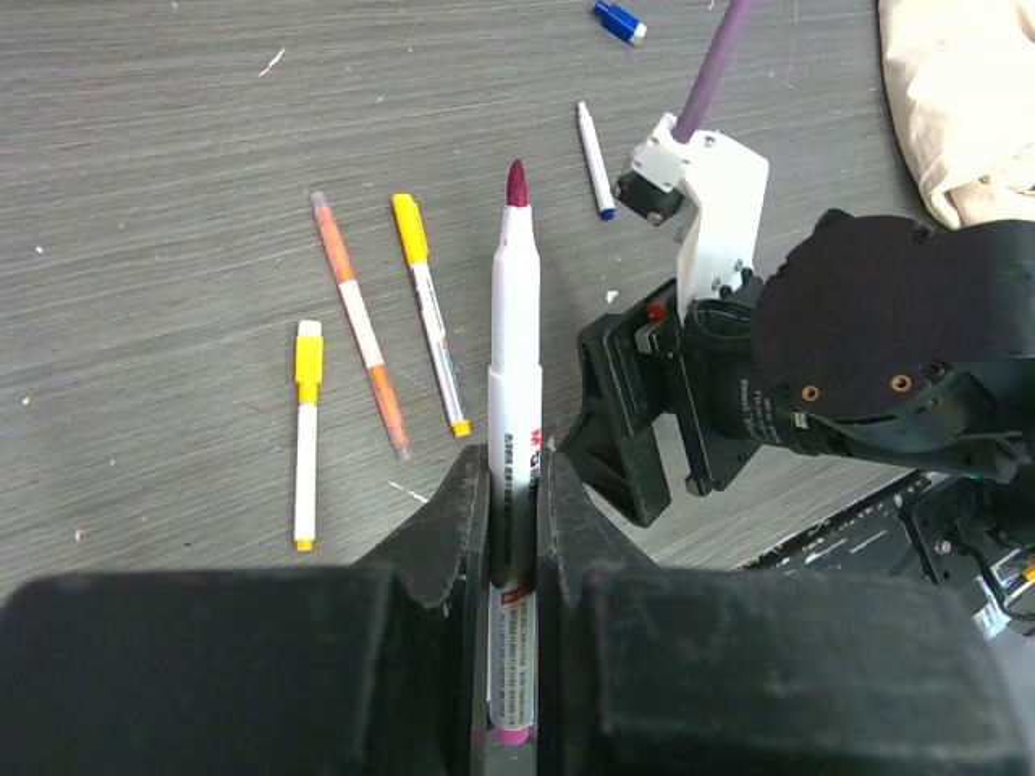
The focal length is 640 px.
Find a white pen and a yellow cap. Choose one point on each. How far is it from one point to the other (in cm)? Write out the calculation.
White pen: at (515, 375), depth ≈ 11.2 cm
Yellow cap: at (408, 214), depth ≈ 35.6 cm
Offset across the image ≈ 11.5 cm
Depth offset = 35.6 - 11.2 = 24.4 cm
Straight-line distance = √(offset across the image² + depth offset²) = √(11.5² + 24.4²) = 27.0 cm
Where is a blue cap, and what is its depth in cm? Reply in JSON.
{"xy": [620, 23], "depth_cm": 44.0}
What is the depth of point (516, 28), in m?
0.42
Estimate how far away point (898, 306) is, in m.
0.16
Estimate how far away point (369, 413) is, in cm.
33.8
